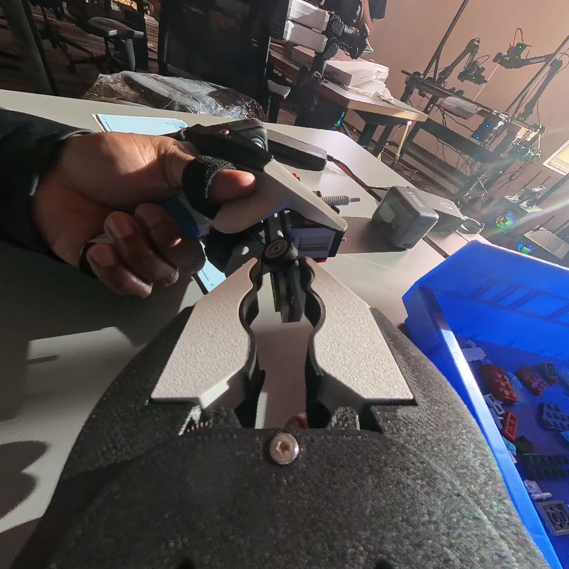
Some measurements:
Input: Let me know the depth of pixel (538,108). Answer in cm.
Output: Maybe 243.6 cm.
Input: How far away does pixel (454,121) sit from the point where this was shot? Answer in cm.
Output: The depth is 244.8 cm.
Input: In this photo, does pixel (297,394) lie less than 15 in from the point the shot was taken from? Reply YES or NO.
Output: YES
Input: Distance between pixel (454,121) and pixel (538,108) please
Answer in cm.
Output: Somewhere around 85.6 cm.
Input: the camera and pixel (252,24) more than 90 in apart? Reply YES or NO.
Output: NO
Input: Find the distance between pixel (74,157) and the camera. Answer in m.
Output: Around 0.140 m.
